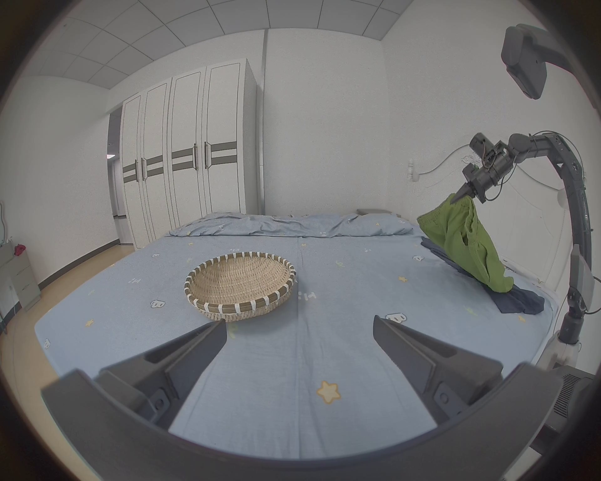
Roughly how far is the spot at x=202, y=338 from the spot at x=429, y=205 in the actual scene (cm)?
approximately 154 centimeters

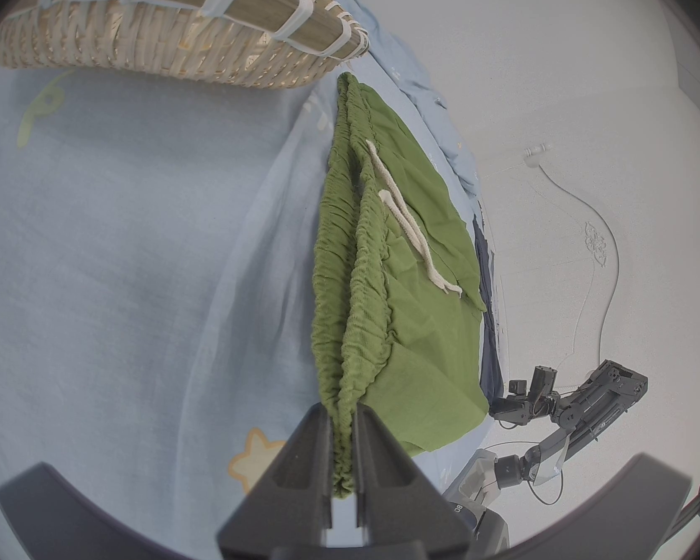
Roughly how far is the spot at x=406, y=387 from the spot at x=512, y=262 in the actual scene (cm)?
approximately 114 centimeters

